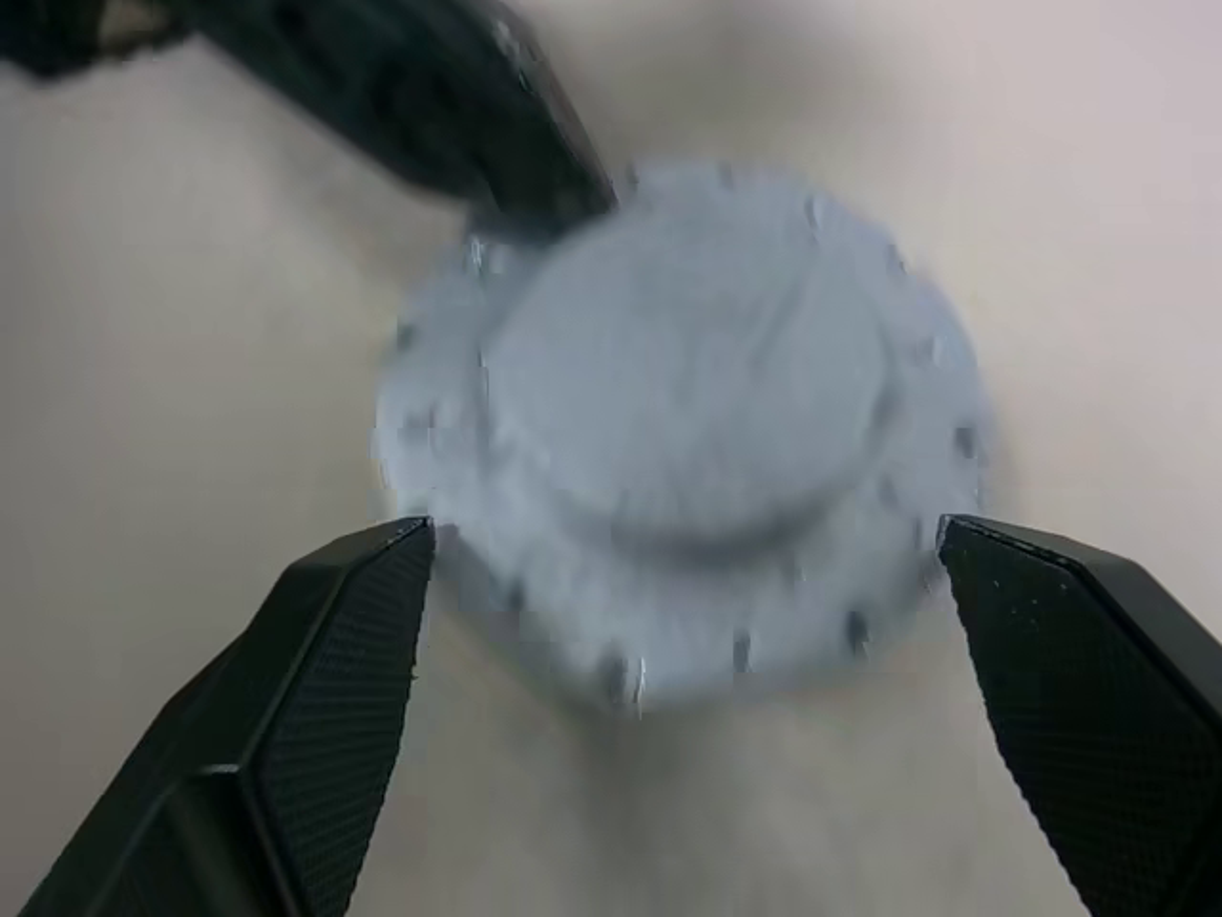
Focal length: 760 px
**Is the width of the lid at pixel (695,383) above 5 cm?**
yes

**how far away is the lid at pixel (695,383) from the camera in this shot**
Roughly 106 mm.

